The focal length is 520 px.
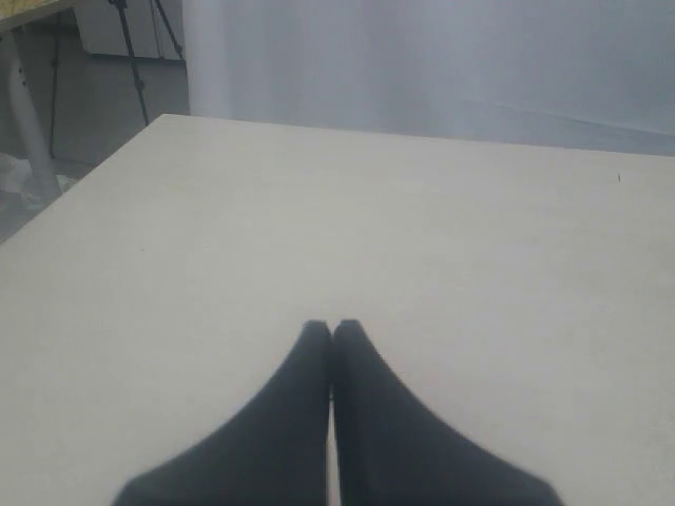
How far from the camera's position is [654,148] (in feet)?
2.94

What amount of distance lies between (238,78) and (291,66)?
98 mm

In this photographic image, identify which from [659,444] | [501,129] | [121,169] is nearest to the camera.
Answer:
[659,444]

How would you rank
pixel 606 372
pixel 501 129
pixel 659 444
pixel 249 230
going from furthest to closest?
pixel 501 129
pixel 249 230
pixel 606 372
pixel 659 444

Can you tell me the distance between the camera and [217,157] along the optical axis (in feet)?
1.97

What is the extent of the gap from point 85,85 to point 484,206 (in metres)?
2.97

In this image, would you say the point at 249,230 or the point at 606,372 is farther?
the point at 249,230

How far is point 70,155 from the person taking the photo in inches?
89.75

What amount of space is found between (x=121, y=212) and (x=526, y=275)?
37.2 cm

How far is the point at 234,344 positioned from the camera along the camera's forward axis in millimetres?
360

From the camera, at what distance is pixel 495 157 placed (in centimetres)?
61.0

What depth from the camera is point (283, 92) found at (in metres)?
0.97

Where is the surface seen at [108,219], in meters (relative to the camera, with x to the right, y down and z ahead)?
(-0.213, -0.009, 0.489)

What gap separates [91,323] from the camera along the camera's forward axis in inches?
14.85

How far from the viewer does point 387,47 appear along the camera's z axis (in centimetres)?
90.3

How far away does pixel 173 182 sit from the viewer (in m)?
0.55

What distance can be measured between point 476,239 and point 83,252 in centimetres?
34.3

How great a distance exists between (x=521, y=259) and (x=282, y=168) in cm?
27.5

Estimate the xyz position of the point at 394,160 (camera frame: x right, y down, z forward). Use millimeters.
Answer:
(69, -80, 603)

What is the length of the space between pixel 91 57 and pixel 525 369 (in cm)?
359.1

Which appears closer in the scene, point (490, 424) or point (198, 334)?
point (490, 424)

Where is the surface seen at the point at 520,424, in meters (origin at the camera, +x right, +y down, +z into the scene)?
(0.109, 0.114, 0.308)
